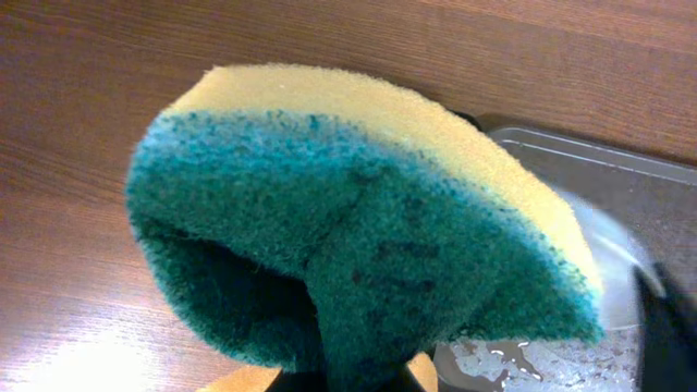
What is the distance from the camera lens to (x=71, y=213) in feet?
1.190

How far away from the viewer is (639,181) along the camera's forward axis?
0.388 meters

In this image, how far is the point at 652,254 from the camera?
388 mm

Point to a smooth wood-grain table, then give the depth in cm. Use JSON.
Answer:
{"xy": [98, 130], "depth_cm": 36.5}

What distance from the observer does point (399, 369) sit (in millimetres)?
62

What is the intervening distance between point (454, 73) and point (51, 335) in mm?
506

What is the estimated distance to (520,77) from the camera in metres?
0.385

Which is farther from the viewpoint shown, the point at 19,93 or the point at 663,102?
the point at 663,102

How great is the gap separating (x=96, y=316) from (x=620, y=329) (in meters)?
0.563

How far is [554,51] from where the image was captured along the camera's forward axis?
15.25 inches

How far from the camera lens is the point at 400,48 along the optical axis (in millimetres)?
380

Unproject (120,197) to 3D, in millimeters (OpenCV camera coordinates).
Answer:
(-238, 1, 365)

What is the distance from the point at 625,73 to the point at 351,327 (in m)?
0.474

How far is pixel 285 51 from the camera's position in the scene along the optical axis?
1.228 feet

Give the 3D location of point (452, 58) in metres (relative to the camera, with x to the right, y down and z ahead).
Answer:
(0.112, -0.150, 0.383)

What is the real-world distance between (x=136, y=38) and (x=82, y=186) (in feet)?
0.541
